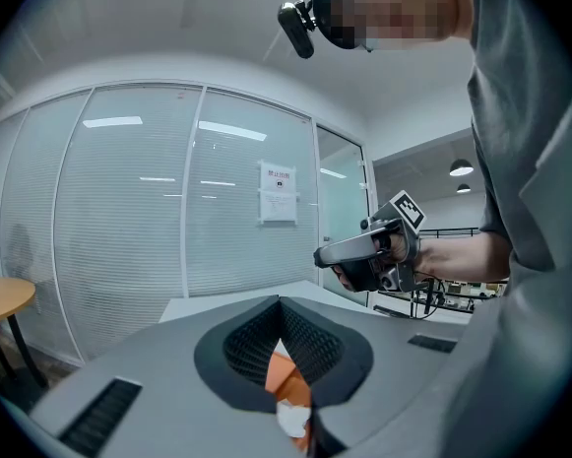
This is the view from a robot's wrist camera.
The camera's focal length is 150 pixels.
Which is the closer of the two, the spot at (276, 293) or the spot at (319, 200)?
The spot at (276, 293)
Find the distance between the spot at (336, 183) and the camera. Answer in cm. Say it as you would aloud.
One hundred fifty-five centimetres
Estimate how far from the lens the spot at (286, 119) is. Answer in cm. Say it as you would aloud.
One hundred twenty-one centimetres
What distance separates the spot at (182, 168) from the spot at (336, 183)? Answer in cm. Say it as you would aloud.
One hundred forty-five centimetres
